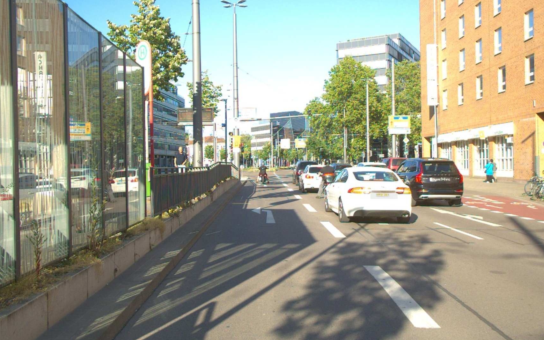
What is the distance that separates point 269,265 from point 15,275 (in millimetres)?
4157

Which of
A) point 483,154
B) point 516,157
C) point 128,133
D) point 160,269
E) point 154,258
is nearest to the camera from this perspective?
point 160,269

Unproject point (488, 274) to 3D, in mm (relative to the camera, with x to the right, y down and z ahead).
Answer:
(3090, 1428, 7416)

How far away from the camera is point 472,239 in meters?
10.9

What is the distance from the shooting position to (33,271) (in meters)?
4.55

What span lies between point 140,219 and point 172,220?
1333mm

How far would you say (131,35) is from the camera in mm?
14628

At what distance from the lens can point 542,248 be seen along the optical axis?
32.7 feet

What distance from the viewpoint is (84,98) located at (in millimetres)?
6468

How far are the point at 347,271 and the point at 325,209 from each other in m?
10.4

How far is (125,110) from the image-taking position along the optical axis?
7.82 metres

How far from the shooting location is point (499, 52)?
125 ft

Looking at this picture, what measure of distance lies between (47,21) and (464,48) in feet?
146

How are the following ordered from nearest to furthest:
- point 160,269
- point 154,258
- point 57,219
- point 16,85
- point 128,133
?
point 16,85 → point 57,219 → point 160,269 → point 154,258 → point 128,133

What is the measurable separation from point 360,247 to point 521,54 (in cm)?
3041

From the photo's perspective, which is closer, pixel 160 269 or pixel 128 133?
pixel 160 269

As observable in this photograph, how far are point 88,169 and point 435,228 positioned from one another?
9.02 metres

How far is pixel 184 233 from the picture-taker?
10.5 m

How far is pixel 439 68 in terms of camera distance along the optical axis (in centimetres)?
5013

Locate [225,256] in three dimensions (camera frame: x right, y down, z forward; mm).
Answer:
(-776, 1368, 8578)

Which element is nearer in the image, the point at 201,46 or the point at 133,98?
the point at 133,98

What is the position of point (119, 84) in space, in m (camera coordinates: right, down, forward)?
(-2.30, -1.23, 7.71)

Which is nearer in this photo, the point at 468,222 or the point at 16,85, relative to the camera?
the point at 16,85
